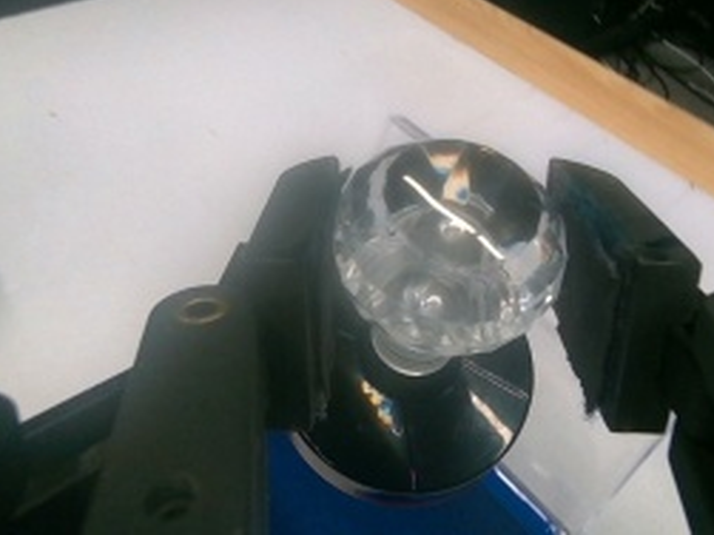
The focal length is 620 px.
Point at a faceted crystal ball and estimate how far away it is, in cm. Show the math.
Location: (422, 297)
Endpoints: (352, 295), (541, 197)
Apparent span = sqrt((541 - 352)^2 + (295 - 197)^2) = 213 px
Actual span: about 3.0 cm
Distance = focal length * actual span / apparent span = 620 * 3.0 / 213 = 8.7 cm
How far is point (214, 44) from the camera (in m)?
0.428
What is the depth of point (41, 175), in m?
0.323
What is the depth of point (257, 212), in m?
0.318
